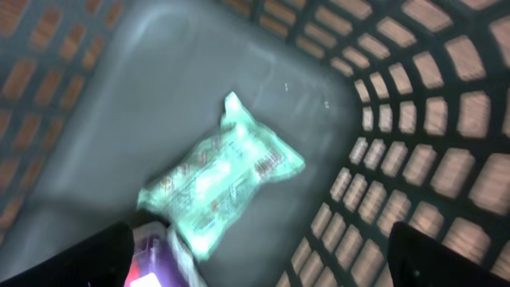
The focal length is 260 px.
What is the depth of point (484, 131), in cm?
12.7
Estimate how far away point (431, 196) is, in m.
0.143
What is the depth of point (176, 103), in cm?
24.8
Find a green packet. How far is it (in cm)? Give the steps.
Position in the image: (202, 194)
Edge pixels: (176, 226), (269, 128)
Apparent span = √((269 − 176)² + (226 − 128)²) = 135 px
True span ≈ 11.9 cm
Distance from the camera = focal length × true span ÷ apparent span = 260 × 11.9 ÷ 135 = 22.9 cm
